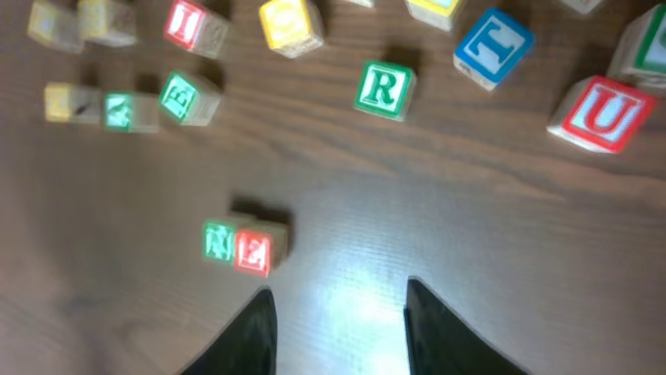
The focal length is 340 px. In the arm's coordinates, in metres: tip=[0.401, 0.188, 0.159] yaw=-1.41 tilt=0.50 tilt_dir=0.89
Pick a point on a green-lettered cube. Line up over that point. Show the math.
Green-lettered cube: at (387, 83)
Going straight down, the gripper lands at: (404, 222)
Offset right in the image ≈ -0.008 m
Offset up in the image ≈ 0.089 m
Image right, in the arm's axes = (cos(yaw), sin(yaw)) = (cos(-1.41), sin(-1.41)) = (0.160, -0.987)
Image up, in the arm's axes = (-sin(yaw), cos(yaw)) = (0.987, 0.160)
Move = offset right × image right + offset up × image up = -0.008 × (0.160, -0.987) + 0.089 × (0.987, 0.160) = (0.087, 0.022) m
Goal = tip + move = (0.401, 0.188) + (0.087, 0.022) = (0.488, 0.210) m
Distance to move = √(0.087² + 0.022²) = 0.090 m
Lined up before moving (within 0.02 m)? 0.090 ≥ 0.02, so no
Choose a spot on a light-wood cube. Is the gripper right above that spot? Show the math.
Light-wood cube: at (107, 15)
Going straight down, the gripper lands at: (404, 222)
Offset right in the image ≈ -0.238 m
Offset up in the image ≈ 0.161 m
Image right, in the arm's axes = (cos(yaw), sin(yaw)) = (cos(-1.41), sin(-1.41)) = (0.160, -0.987)
Image up, in the arm's axes = (-sin(yaw), cos(yaw)) = (0.987, 0.160)
Move = offset right × image right + offset up × image up = -0.238 × (0.160, -0.987) + 0.161 × (0.987, 0.160) = (0.121, 0.261) m
Goal = tip + move = (0.401, 0.188) + (0.121, 0.261) = (0.522, 0.449) m
Distance to move = √(0.121² + 0.261²) = 0.288 m
Lined up (within 0.02 m)? 0.288 ≥ 0.02, so no
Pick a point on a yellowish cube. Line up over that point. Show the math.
Yellowish cube: at (289, 17)
Going straight down, the gripper lands at: (404, 222)
Offset right in the image ≈ -0.071 m
Offset up in the image ≈ 0.136 m
Image right, in the arm's axes = (cos(yaw), sin(yaw)) = (cos(-1.41), sin(-1.41)) = (0.160, -0.987)
Image up, in the arm's axes = (-sin(yaw), cos(yaw)) = (0.987, 0.160)
Move = offset right × image right + offset up × image up = -0.071 × (0.160, -0.987) + 0.136 × (0.987, 0.160) = (0.123, 0.092) m
Goal = tip + move = (0.401, 0.188) + (0.123, 0.092) = (0.524, 0.280) m
Distance to move = √(0.123² + 0.092²) = 0.154 m
Lined up before moving (within 0.02 m)? 0.154 ≥ 0.02, so no
